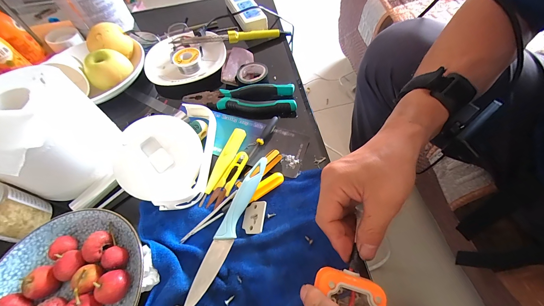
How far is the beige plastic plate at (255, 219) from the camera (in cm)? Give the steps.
Edge pixels: (257, 201), (251, 234)
Actual size across the view ≈ 4.3 cm
Size in the image = √((257 − 251)² + (234 − 201)²) = 34 px
Focal length ≈ 240 px
Depth = focal length × actual size ÷ size in the image = 240 × 4.3 ÷ 34 = 30.4 cm
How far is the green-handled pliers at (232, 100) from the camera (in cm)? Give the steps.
Edge pixels: (182, 100), (294, 92)
Actual size across the view ≈ 19.6 cm
Size in the image = √((294 − 182)² + (100 − 92)²) = 112 px
Depth = focal length × actual size ÷ size in the image = 240 × 19.6 ÷ 112 = 42.0 cm
